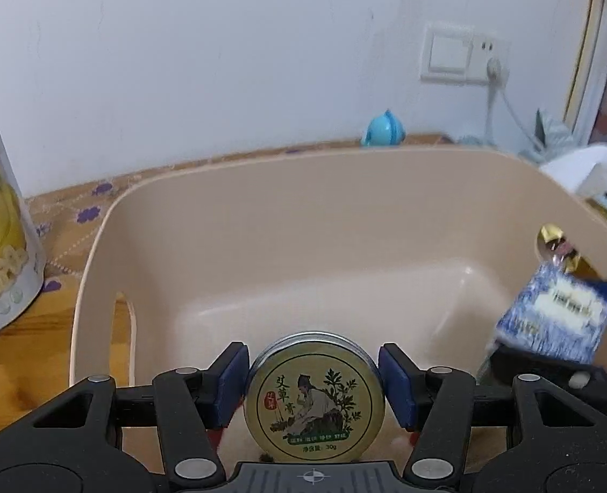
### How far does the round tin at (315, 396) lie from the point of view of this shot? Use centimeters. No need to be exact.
~13 cm.

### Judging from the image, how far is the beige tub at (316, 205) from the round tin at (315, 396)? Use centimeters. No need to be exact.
~17 cm.

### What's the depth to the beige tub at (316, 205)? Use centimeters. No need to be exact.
~28 cm.

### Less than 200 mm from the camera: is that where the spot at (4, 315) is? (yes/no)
No.

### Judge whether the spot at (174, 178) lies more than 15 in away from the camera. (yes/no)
No.

